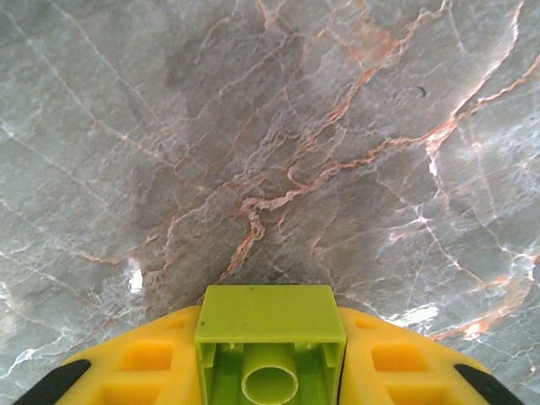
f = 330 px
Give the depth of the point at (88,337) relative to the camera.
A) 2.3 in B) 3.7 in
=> B)
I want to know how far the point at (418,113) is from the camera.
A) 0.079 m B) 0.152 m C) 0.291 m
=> A)
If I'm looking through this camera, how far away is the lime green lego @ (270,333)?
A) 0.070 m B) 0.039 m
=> A)
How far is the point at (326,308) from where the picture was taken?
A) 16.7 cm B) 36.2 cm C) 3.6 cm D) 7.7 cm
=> D)
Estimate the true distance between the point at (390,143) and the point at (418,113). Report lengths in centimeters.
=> 0.9 cm
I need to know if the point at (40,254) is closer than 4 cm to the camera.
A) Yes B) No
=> B)
